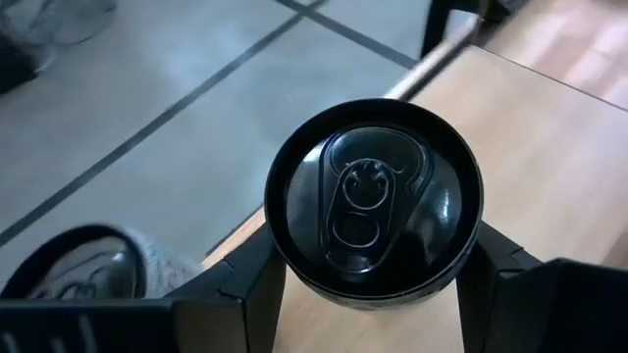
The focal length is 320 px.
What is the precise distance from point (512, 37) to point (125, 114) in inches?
70.27

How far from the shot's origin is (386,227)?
0.080 m

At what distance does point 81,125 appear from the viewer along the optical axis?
1.665 meters

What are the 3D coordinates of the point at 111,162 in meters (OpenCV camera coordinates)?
(-0.981, -0.081, 1.512)

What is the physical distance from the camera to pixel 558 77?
1.187 feet

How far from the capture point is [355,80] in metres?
1.577

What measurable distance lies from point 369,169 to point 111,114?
6.444ft

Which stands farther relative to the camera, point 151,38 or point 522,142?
point 151,38

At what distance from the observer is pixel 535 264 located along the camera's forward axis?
71 millimetres

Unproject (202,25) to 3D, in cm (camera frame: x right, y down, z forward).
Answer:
(-71.1, -96.8, 198.1)

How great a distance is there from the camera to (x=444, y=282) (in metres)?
0.079

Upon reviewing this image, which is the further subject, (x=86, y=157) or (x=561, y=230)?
(x=86, y=157)

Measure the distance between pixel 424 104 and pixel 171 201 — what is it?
1281 mm

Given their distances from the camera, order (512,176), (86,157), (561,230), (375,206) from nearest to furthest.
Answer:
(375,206), (561,230), (512,176), (86,157)

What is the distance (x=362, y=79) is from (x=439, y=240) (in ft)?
5.221

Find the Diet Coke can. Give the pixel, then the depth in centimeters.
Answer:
(374, 212), 8.1 centimeters

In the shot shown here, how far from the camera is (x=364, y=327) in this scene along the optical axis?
0.225 m

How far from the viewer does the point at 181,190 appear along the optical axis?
137.3cm
